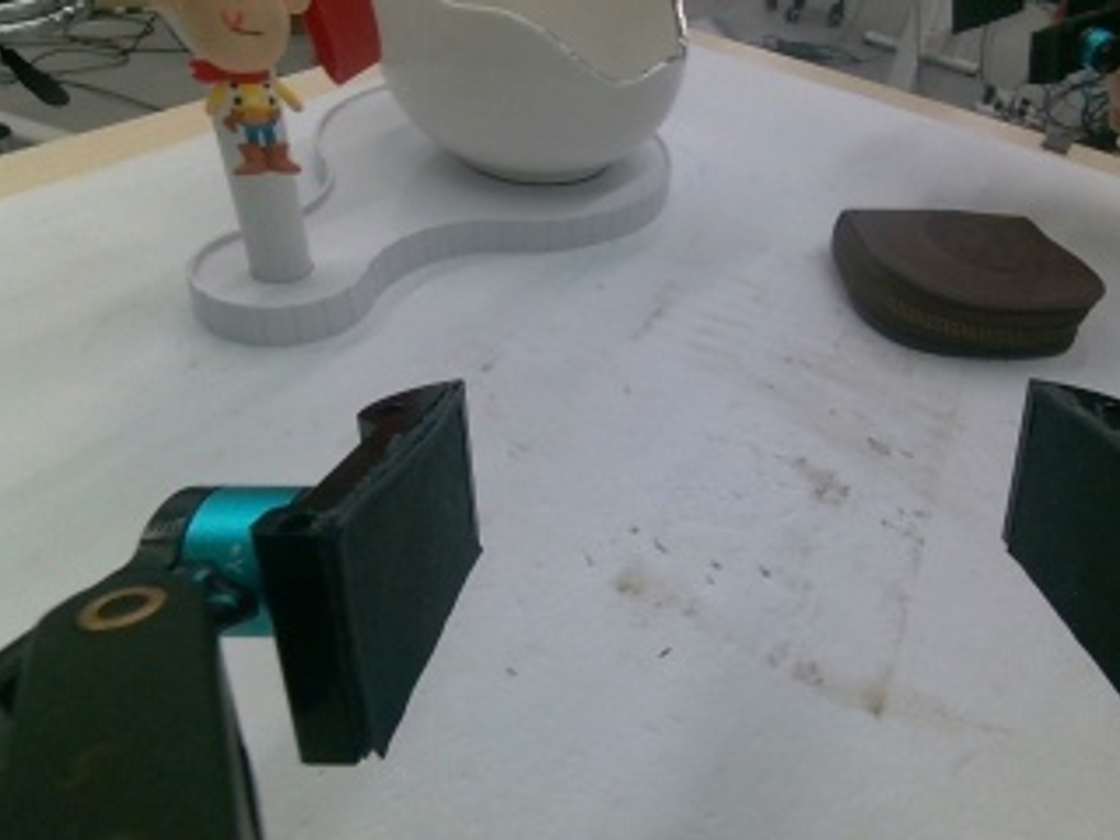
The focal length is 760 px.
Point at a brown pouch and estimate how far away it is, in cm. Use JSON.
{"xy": [967, 288], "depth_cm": 30.3}
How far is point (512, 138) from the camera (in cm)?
30.6
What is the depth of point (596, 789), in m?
0.163
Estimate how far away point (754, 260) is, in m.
0.349
